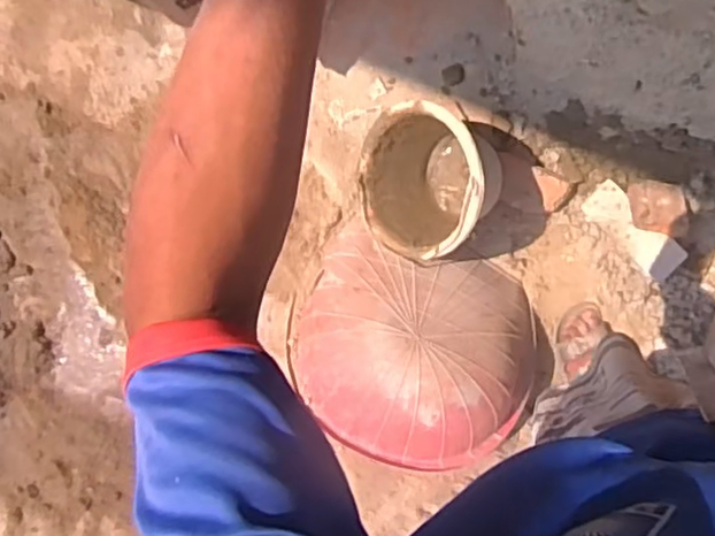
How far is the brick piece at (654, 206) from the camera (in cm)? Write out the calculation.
Edges: (630, 209), (689, 209)
True size ≈ 10.6 cm
Size in pixels = 689 − 630 = 59 px
Focal length ≈ 730 px
Depth = focal length × true size ÷ size in pixels = 730 × 10.6 ÷ 59 = 131.2 cm
